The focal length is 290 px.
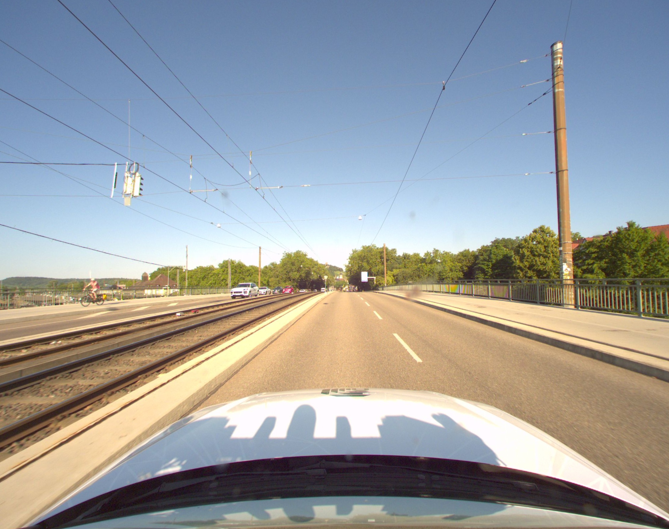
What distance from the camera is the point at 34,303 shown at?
19.5 meters

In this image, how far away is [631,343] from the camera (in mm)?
5524

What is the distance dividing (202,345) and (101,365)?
5.90 ft

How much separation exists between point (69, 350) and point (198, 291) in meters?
36.6

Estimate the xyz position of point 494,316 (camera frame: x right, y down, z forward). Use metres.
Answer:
(5.58, 1.79, 9.96)

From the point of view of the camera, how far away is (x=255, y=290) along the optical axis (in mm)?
33257

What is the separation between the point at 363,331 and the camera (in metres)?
8.48

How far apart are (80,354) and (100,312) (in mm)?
16554

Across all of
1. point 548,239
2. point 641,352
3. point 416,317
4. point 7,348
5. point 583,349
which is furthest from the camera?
point 548,239

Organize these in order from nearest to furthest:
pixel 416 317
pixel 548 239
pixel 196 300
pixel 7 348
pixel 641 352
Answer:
pixel 641 352
pixel 7 348
pixel 416 317
pixel 196 300
pixel 548 239

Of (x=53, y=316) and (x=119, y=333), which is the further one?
(x=53, y=316)

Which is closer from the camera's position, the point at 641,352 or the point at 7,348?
the point at 641,352

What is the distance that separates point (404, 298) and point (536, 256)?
129 ft

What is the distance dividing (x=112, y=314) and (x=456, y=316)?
18.3 meters

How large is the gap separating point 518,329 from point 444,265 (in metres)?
75.4

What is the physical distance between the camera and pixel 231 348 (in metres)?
5.76

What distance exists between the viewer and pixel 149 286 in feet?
101

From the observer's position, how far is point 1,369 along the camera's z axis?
17.7 feet

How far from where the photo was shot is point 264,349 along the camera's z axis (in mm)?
6367

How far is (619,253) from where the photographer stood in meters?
33.8

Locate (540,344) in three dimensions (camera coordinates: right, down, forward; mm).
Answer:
(4668, 1788, 6417)

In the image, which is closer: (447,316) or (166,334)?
(166,334)

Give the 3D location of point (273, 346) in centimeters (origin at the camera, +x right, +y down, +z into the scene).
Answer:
(-137, 186, 663)
